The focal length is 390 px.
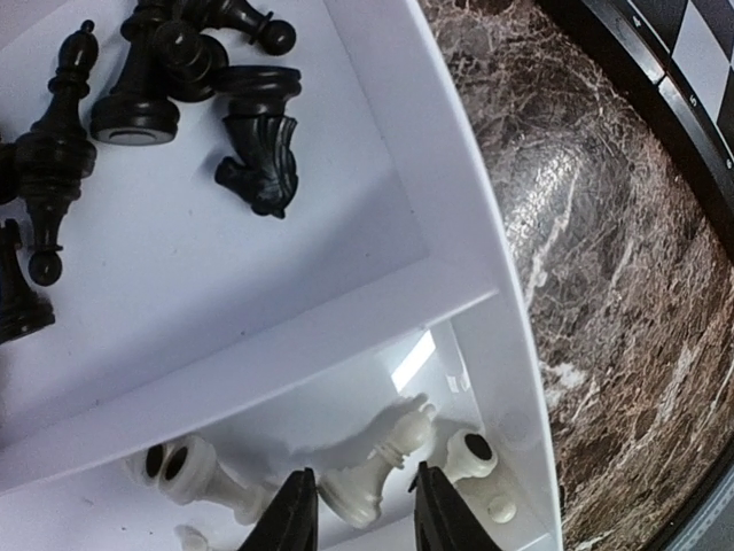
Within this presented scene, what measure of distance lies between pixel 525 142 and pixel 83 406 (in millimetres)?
139

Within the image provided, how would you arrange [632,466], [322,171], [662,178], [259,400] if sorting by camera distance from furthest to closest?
[632,466]
[662,178]
[322,171]
[259,400]

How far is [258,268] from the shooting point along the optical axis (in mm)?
86

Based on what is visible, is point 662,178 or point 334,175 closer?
point 334,175

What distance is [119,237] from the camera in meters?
0.08

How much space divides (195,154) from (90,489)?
0.11 m

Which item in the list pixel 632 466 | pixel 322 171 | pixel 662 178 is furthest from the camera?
pixel 632 466

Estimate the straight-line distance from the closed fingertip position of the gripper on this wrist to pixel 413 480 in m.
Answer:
0.02

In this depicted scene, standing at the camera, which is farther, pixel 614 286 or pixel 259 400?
pixel 614 286

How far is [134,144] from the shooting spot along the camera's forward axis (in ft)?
0.24

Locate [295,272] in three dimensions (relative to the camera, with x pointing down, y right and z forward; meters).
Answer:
(-0.001, -0.014, 0.088)

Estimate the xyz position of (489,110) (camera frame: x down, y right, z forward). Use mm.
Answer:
(-42, 33, 90)

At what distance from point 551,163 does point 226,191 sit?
3.31 inches

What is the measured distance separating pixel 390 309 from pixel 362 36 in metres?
0.05

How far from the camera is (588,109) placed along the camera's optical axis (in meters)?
0.10

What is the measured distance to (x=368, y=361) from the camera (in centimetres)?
9.6

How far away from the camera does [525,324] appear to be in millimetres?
61

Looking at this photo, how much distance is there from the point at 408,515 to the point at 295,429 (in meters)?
0.05

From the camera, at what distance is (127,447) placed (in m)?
0.06

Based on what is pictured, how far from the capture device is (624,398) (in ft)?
0.41

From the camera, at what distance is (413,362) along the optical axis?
0.325 ft

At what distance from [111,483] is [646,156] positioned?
0.20 m

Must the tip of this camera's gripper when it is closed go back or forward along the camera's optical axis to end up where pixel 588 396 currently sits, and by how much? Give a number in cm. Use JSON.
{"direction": "forward", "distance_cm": 2.7}

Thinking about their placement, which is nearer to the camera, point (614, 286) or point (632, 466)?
point (614, 286)

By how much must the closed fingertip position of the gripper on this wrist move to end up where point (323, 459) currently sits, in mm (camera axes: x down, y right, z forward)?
(-3, -12, 9)

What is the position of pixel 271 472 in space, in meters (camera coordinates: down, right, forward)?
(0.055, -0.024, 0.099)

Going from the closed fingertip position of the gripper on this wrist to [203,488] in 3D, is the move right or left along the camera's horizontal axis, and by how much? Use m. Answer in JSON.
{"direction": "left", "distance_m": 0.040}
